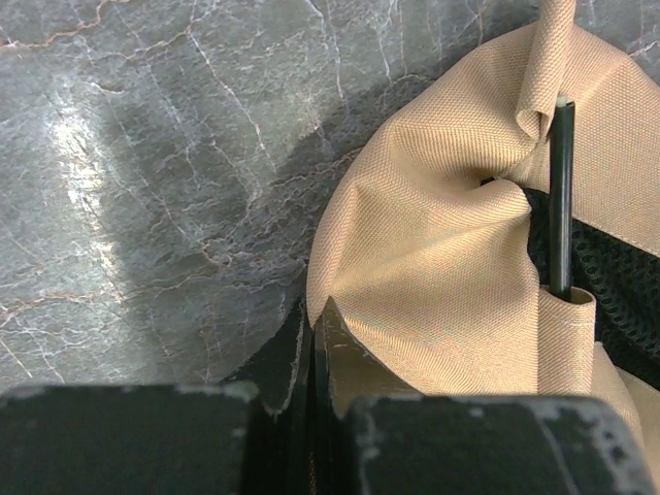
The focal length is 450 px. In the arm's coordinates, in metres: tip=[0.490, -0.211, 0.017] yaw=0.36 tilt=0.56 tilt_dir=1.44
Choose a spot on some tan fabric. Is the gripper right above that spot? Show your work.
Tan fabric: at (420, 263)
Spot straight below the gripper: (311, 299)
Offset right in the picture ≈ 0.029 m
Offset up in the picture ≈ 0.018 m
Picture right, in the arm's axes = (cos(yaw), sin(yaw)) = (cos(0.36), sin(0.36)) = (0.936, 0.352)
Picture up, in the arm's axes = (-sin(yaw), cos(yaw)) = (-0.352, 0.936)
Move = offset right × picture right + offset up × picture up = 0.029 × (0.936, 0.352) + 0.018 × (-0.352, 0.936) = (0.021, 0.027) m
New position = tip + move = (0.490, -0.211) + (0.021, 0.027) = (0.511, -0.184) m
Length of the move = √(0.021² + 0.027²) = 0.034 m
Lined up (within 0.02 m)? 0.034 ≥ 0.02, so no
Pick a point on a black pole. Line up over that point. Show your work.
Black pole: at (562, 118)
Spot straight below the gripper: (311, 299)
Offset right in the picture ≈ 0.068 m
Offset up in the picture ≈ 0.061 m
Picture right, in the arm's axes = (cos(yaw), sin(yaw)) = (cos(0.36), sin(0.36)) = (0.936, 0.352)
Picture up, in the arm's axes = (-sin(yaw), cos(yaw)) = (-0.352, 0.936)
Move = offset right × picture right + offset up × picture up = 0.068 × (0.936, 0.352) + 0.061 × (-0.352, 0.936) = (0.042, 0.081) m
New position = tip + move = (0.490, -0.211) + (0.042, 0.081) = (0.532, -0.130) m
Length of the move = √(0.042² + 0.081²) = 0.091 m
Already lined up (within 0.02 m)? 0.091 ≥ 0.02, so no
